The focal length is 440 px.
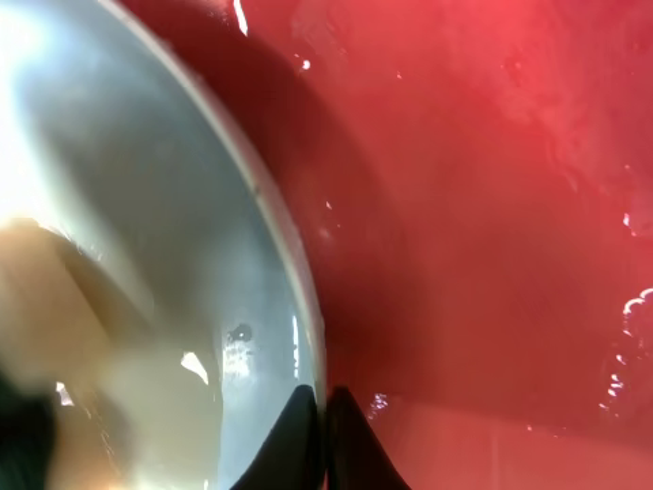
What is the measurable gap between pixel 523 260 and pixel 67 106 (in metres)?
0.111

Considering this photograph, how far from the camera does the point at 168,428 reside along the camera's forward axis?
12.5cm

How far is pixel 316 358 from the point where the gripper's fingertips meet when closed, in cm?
1.2

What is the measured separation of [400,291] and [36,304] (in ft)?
0.342

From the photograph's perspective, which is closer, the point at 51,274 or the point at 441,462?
the point at 441,462

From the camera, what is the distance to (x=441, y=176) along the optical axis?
86mm

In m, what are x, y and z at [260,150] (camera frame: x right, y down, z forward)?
(-0.015, -0.021, 0.099)

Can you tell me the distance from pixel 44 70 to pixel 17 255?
2.10 inches

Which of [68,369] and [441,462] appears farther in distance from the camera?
[68,369]

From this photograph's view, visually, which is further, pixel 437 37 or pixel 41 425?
pixel 41 425

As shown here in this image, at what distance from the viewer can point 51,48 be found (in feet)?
0.344

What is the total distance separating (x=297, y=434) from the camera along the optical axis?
0.229ft

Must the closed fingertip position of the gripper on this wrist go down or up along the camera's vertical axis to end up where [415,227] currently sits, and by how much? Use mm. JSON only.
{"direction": "up", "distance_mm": 38}

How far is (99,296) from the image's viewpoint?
0.399 ft

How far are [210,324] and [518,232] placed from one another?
0.074 metres

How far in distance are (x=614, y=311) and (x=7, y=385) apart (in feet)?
0.508

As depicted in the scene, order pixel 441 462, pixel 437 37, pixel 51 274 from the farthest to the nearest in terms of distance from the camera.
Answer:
pixel 51 274 > pixel 441 462 > pixel 437 37

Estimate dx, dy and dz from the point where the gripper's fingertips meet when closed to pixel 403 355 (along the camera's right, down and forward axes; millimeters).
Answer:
(18, -10, 4)

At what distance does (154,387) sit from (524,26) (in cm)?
12.2

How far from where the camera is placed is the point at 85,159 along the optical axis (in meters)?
0.111

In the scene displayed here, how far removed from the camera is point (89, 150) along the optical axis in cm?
10.9

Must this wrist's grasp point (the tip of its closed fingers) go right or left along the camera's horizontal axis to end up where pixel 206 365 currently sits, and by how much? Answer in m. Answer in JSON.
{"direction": "left", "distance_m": 0.030}

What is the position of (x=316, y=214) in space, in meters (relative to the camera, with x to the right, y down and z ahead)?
(-0.002, -0.007, 0.098)

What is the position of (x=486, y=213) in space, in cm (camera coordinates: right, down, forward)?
(3.1, -0.6, 8.5)

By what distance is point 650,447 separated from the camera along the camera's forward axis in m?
0.084

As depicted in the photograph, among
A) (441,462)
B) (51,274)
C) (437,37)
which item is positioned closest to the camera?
(437,37)

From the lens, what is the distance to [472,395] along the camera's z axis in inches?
3.74
